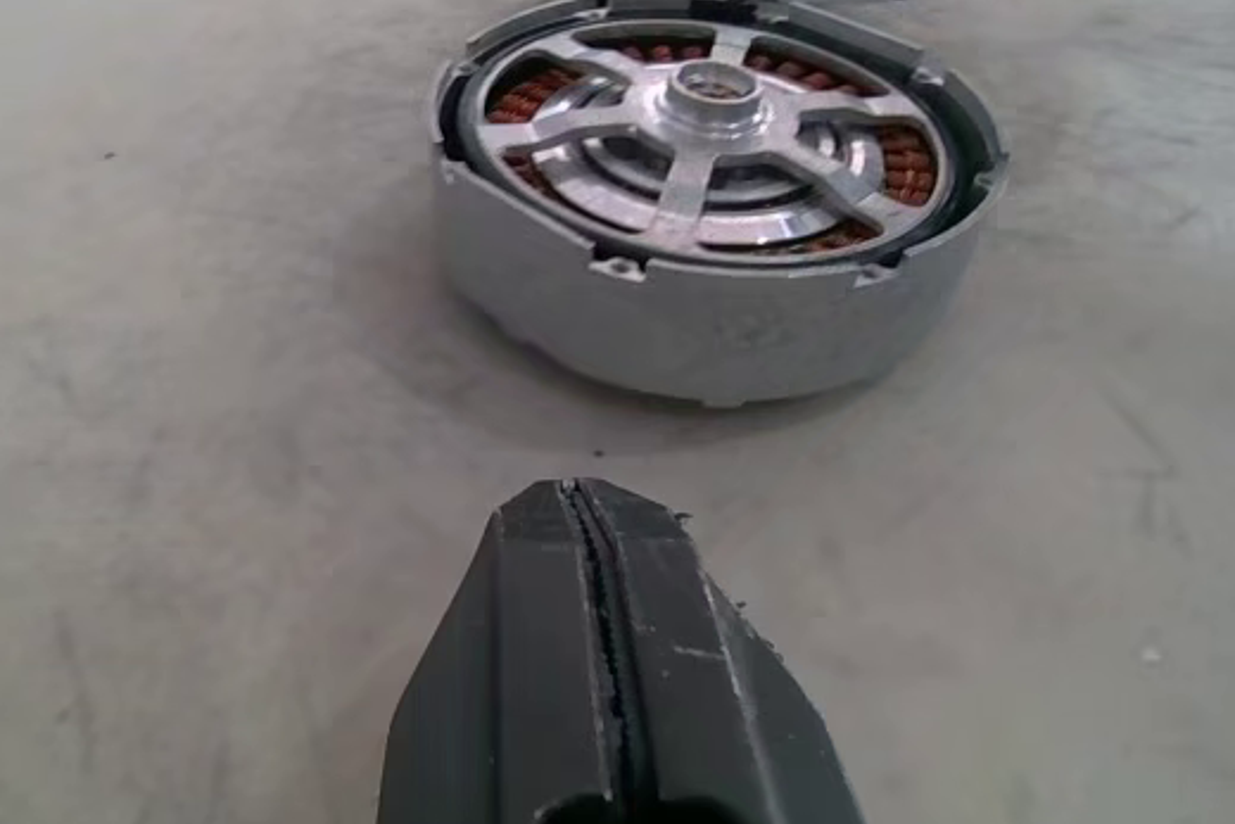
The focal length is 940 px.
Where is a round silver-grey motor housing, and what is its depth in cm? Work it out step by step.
Location: (718, 203)
Edge pixels: (435, 165), (977, 231)
Size in pixels = sqrt((977 - 435)^2 + (231 - 165)^2) = 546 px
True size ≈ 8.0 cm
Depth = focal length * true size / size in pixels = 940 * 8.0 / 546 = 13.8 cm
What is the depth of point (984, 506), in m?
0.131
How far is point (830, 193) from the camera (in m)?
0.138
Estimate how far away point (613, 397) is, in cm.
14.6
